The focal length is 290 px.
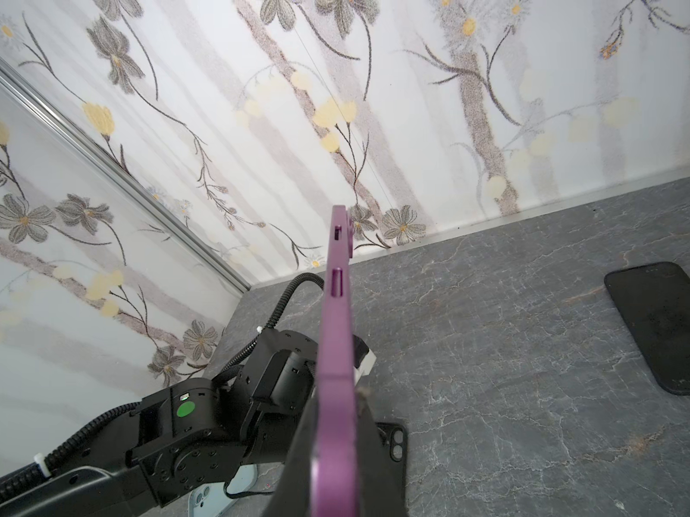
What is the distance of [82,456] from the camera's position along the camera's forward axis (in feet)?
0.78

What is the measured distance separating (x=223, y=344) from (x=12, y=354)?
0.42 metres

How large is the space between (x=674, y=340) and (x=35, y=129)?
1161 mm

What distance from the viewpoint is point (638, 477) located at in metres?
0.30

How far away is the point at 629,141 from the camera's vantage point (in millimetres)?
476

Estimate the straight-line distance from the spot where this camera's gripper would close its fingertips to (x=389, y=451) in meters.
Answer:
0.40

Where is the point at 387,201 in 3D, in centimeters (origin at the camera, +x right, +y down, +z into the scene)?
(9.7, -12.1, 65.9)

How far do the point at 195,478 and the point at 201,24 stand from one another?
0.61 meters

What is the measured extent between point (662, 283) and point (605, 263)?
0.07m

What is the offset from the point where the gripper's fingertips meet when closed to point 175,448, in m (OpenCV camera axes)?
(-0.137, 0.100, 0.147)

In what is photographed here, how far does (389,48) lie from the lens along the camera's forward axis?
45.9 cm

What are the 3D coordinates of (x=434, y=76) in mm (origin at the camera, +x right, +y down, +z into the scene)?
(145, -280, 474)

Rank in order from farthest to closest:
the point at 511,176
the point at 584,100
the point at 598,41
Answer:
the point at 511,176 → the point at 584,100 → the point at 598,41

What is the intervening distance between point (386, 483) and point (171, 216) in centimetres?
94.4

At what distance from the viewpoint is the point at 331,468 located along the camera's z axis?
0.06 m

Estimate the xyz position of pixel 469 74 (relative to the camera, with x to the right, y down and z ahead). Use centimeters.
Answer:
(19.7, -27.4, 46.2)

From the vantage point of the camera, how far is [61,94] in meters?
0.62

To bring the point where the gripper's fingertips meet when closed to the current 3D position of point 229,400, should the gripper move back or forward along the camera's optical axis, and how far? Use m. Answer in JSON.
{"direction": "forward", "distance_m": 0.210}

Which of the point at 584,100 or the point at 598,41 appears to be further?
the point at 584,100

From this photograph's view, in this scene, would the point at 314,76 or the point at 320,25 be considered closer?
the point at 320,25

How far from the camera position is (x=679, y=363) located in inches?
12.87

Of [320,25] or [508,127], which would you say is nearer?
[320,25]

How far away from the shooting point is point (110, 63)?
55.7 cm

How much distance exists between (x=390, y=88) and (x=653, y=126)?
0.40 m

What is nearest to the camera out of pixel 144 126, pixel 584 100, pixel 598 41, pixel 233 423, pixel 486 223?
pixel 233 423

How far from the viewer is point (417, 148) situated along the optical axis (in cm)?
56.3

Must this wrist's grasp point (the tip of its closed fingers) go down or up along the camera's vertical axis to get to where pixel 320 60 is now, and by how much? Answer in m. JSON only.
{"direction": "up", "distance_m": 0.367}
